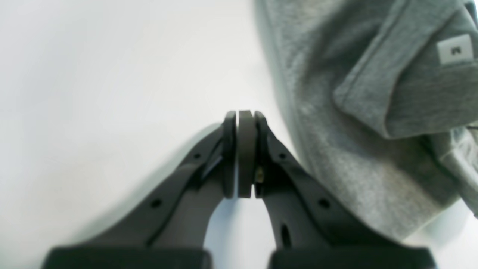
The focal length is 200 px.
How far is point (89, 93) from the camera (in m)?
0.105
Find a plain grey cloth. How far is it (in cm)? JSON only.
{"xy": [375, 92], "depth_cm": 12.2}
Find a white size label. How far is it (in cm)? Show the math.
Location: (455, 49)
Endpoints: (452, 37), (457, 61)
Span in pixels = sqrt((457 - 452)**2 + (61 - 37)**2) = 25 px
Real span ~ 1.2 cm
Depth = focal length * real span / span in pixels = 200 * 1.2 / 25 = 9.6 cm
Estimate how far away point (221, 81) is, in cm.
12.3
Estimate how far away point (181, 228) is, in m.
0.065
